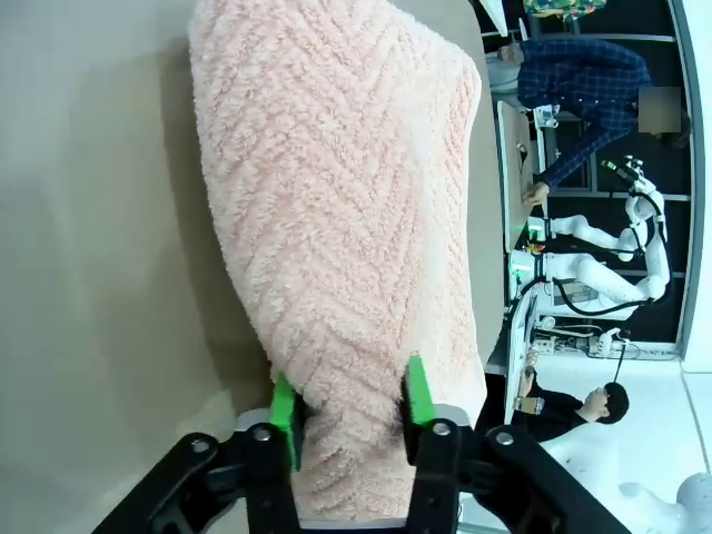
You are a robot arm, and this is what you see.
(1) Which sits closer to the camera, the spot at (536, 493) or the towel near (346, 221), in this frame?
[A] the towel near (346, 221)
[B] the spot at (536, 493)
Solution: [B] the spot at (536, 493)
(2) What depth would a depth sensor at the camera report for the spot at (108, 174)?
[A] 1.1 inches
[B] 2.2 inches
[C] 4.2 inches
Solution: [C] 4.2 inches
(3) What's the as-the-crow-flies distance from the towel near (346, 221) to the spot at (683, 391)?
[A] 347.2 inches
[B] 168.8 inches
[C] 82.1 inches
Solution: [B] 168.8 inches
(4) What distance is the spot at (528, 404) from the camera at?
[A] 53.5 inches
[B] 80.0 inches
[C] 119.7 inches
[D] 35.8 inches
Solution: [B] 80.0 inches
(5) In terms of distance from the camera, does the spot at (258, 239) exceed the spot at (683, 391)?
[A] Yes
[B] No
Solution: [B] No
